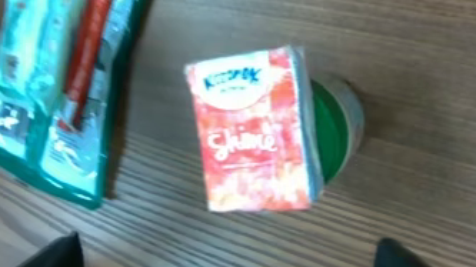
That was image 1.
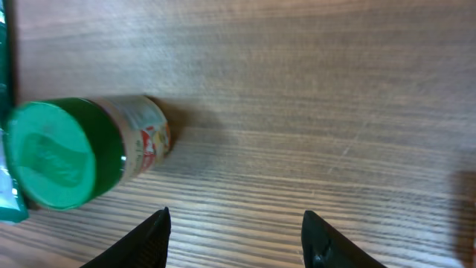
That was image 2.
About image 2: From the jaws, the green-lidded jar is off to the left as seen in the photo.
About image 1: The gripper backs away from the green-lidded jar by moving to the left.
